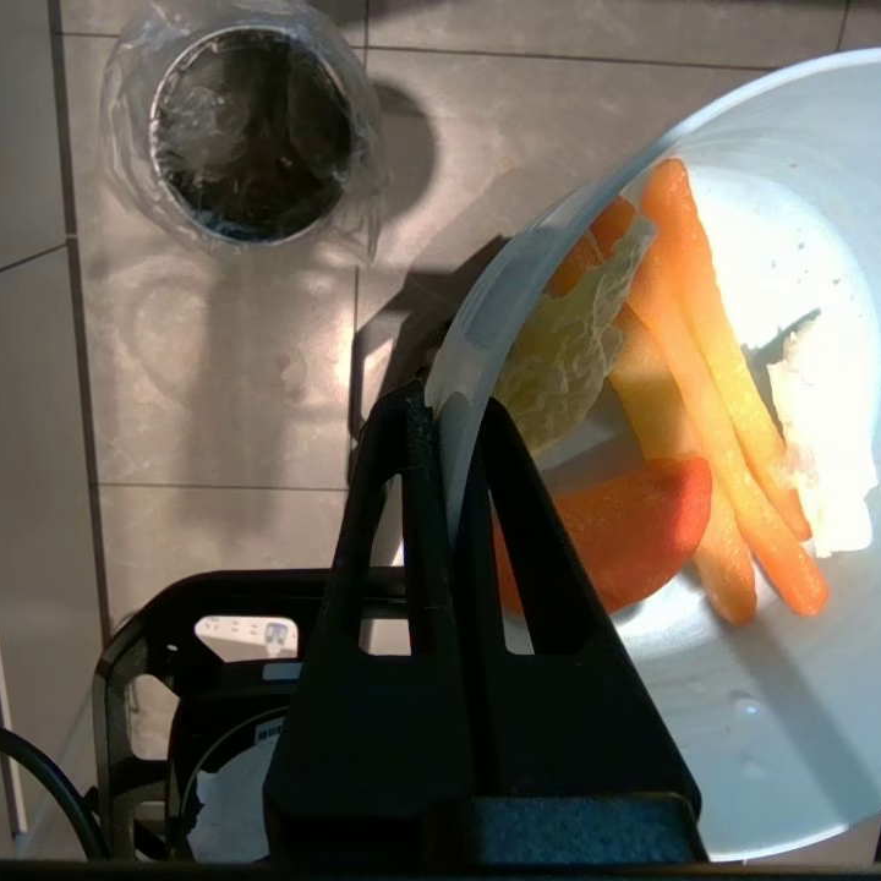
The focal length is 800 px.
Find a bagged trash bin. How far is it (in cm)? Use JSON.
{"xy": [240, 105], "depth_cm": 75.8}
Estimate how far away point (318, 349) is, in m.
1.102
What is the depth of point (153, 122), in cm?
72.2
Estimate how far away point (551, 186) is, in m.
1.031
